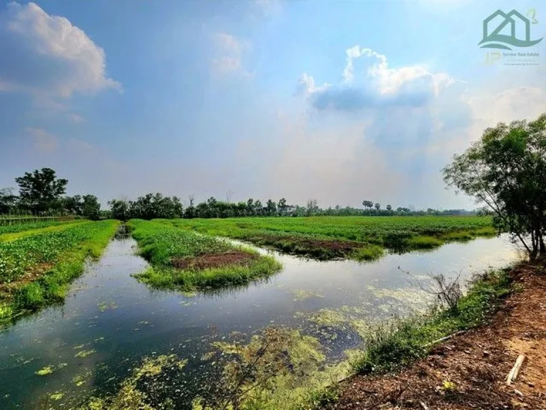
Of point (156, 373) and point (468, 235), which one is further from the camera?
point (468, 235)

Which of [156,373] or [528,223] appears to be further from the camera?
[528,223]

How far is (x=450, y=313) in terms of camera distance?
909cm

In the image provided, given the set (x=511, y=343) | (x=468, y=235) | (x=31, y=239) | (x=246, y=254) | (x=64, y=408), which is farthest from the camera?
(x=468, y=235)

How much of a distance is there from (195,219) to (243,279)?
65128 millimetres

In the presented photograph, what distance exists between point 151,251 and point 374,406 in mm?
21420

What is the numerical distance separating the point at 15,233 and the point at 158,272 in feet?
112

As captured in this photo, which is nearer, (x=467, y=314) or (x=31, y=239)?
(x=467, y=314)

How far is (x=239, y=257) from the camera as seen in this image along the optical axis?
18.5m

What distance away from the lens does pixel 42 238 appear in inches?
986

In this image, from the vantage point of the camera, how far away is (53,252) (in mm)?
18359

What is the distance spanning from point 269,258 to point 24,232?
3784 centimetres

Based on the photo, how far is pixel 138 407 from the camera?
5.59m

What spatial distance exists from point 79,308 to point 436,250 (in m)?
26.5

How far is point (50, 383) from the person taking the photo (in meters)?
6.38

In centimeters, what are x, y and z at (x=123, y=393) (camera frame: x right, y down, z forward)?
(-309, 391, 601)

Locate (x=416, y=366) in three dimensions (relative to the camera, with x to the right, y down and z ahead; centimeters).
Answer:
(294, 330, 593)

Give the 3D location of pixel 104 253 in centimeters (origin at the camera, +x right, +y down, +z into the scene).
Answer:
(-1446, 415, 2489)

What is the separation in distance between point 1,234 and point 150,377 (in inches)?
1520

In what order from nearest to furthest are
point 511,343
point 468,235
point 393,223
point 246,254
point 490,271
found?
point 511,343 → point 490,271 → point 246,254 → point 468,235 → point 393,223

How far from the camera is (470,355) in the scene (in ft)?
20.4

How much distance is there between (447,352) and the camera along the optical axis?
6.44 meters

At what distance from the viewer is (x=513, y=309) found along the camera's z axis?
8.74 m
